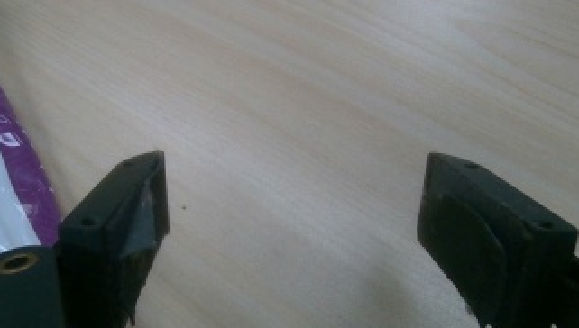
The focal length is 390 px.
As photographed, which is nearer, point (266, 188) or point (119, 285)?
point (119, 285)

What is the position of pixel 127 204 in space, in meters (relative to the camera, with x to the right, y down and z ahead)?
(-0.031, 0.008, 0.072)

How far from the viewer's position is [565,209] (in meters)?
0.14

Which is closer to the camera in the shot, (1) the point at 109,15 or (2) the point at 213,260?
(2) the point at 213,260

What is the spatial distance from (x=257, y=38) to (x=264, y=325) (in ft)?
0.38

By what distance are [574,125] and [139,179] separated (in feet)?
0.50

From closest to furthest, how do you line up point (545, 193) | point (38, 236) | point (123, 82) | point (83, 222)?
point (83, 222)
point (38, 236)
point (545, 193)
point (123, 82)

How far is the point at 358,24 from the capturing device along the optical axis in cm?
17.4

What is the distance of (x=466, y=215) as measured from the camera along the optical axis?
0.08 meters

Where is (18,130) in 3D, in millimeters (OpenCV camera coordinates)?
(-100, -12, 135)

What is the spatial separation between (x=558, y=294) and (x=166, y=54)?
0.15 metres

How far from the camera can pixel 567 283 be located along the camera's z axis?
66mm

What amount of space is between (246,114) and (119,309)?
0.10 meters

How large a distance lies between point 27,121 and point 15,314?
0.13 meters

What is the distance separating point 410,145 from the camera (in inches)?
5.78

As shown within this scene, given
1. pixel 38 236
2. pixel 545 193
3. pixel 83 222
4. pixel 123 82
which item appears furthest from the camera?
pixel 123 82

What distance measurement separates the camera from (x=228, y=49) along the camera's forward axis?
0.17 metres

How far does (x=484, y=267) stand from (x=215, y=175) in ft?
0.30

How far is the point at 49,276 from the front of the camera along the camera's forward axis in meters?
0.06

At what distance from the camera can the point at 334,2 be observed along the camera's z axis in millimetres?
180

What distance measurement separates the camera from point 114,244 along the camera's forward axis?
6.6cm

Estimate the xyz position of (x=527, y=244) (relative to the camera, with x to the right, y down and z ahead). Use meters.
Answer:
(0.037, 0.013, 0.065)

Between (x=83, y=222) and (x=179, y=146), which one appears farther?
(x=179, y=146)
